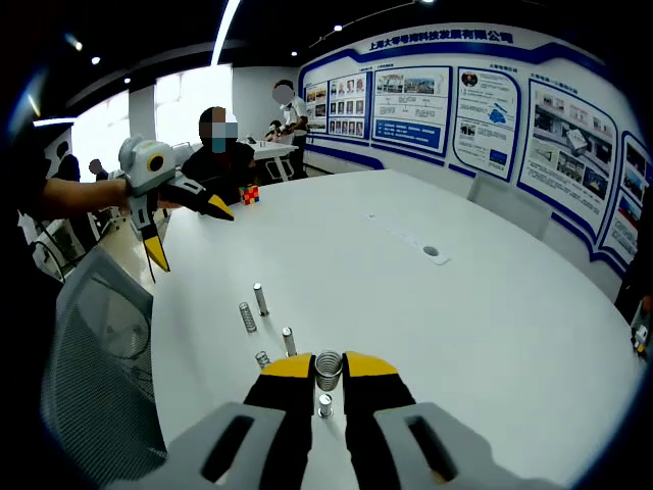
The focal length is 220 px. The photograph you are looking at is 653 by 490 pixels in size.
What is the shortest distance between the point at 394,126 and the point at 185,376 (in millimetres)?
2897

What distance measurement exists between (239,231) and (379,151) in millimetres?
2695

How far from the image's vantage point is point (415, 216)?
0.63 meters

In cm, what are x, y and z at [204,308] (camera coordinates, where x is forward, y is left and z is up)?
(31.1, 21.2, -9.4)

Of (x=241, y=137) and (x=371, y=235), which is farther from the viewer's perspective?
(x=241, y=137)

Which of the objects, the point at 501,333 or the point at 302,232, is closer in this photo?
the point at 501,333

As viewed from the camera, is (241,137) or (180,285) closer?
(180,285)

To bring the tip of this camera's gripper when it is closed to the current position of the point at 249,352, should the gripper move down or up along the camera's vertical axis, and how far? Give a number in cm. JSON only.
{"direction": "down", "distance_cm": 7.3}

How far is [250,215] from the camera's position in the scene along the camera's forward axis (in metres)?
0.61

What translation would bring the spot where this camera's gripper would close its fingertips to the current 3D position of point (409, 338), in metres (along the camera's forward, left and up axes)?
(0.155, -0.111, -0.062)

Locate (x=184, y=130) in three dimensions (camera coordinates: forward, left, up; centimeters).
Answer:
(316.4, 302.6, 254.2)

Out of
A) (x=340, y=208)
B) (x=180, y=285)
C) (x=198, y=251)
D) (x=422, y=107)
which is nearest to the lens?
(x=180, y=285)

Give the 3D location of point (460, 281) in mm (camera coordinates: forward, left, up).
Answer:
(383, -268, -58)

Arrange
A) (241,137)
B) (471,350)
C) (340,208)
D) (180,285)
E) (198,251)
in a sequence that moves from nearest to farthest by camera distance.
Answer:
(471,350)
(180,285)
(198,251)
(340,208)
(241,137)

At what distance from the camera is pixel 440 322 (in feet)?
0.99

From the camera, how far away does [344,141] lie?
3.21 metres

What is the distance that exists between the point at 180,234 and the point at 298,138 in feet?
7.69

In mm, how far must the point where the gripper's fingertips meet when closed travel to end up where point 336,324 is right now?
184

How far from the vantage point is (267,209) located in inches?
25.40

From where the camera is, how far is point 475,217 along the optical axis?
26.36 inches

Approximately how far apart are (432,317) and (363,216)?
37.2 centimetres

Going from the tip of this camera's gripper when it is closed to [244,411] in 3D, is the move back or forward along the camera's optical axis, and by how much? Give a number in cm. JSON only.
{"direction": "back", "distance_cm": 7.7}

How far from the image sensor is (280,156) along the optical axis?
2.30m

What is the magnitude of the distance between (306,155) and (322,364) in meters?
4.87

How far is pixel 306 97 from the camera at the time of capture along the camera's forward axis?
3.67 metres

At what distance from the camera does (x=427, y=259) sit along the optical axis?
441 millimetres

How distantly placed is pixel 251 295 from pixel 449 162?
2290 millimetres
